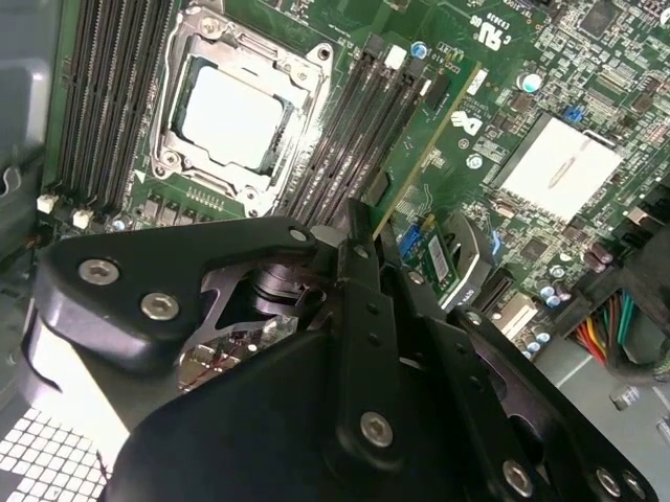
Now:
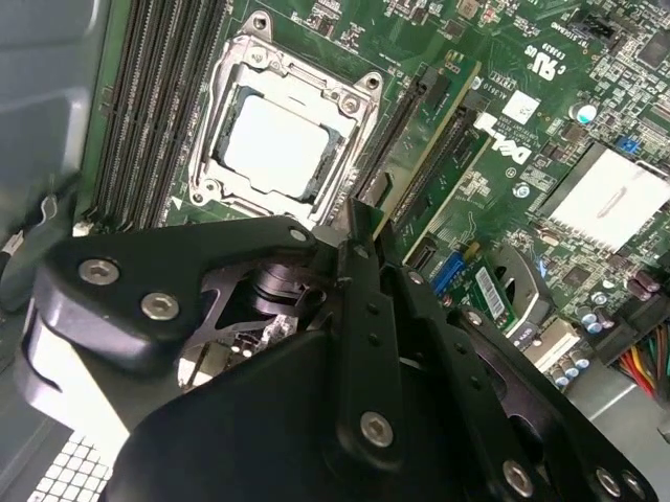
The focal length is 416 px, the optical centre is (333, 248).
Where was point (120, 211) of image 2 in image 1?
[85, 185]
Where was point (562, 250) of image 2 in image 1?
[518, 222]
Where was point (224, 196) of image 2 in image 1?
[185, 168]
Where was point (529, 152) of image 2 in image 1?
[480, 123]
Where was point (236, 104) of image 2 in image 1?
[192, 75]
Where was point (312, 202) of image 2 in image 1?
[270, 174]
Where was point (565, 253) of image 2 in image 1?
[522, 226]
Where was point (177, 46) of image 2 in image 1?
[132, 18]
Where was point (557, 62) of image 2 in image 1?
[502, 32]
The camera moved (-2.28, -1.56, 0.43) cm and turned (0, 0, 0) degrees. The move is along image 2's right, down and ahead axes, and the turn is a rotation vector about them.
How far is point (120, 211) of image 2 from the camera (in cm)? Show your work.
Same point in image 1: (85, 185)
Lens distortion: small
With the camera's turn undone = (85, 185) rotated by (0, 0, 0) degrees = (85, 185)
Parallax in x = 85 - 120 = -35 px
Pixels from centre = 85 - 333 = -248 px
Depth = (focal length * move right - pixels from centre * move ahead) / parallax = (416 * (-2.28) - (-248) * 0.43) / (-35) = (-948.48 - (-106.64)) / (-35) = -841.84 / (-35) = 24.1 cm
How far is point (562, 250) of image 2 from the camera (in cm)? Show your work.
Same point in image 1: (518, 222)
Lens distortion: small
With the camera's turn undone = (518, 222) rotated by (0, 0, 0) degrees = (518, 222)
Parallax in x = 518 - 562 = -44 px
Pixels from centre = 518 - 333 = 185 px
Depth = (focal length * move right - pixels from centre * move ahead) / parallax = (416 * (-2.28) - 185 * 0.43) / (-44) = (-948.48 - 79.55) / (-44) = -1028.03 / (-44) = 23.4 cm
